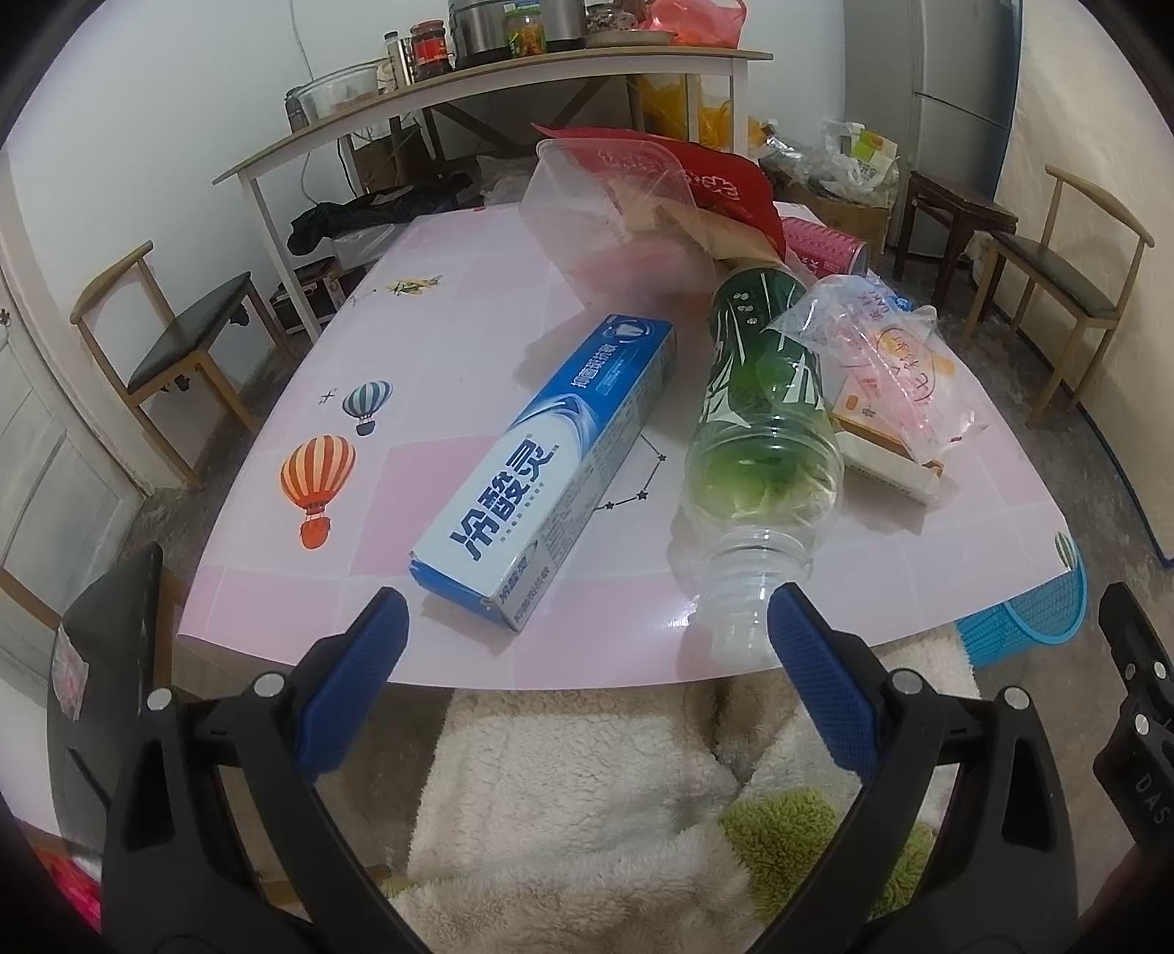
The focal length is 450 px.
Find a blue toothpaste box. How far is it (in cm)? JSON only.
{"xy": [556, 459], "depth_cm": 20.6}
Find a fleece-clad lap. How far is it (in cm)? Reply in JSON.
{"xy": [587, 791], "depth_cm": 17.9}
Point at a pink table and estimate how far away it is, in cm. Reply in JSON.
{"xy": [441, 308], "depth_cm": 44.7}
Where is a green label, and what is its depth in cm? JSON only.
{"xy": [761, 355], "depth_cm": 20.3}
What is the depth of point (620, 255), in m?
0.265
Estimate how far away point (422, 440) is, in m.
0.316
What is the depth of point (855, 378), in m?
0.204
